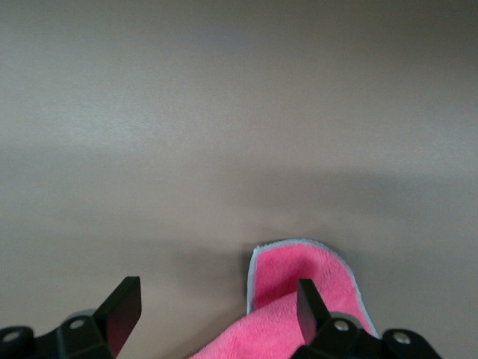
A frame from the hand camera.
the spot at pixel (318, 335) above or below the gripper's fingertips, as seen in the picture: below
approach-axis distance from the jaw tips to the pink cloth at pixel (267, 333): 5 cm
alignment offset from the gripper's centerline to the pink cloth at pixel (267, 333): right: 3 cm, down: 6 cm
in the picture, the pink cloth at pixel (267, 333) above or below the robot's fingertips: below
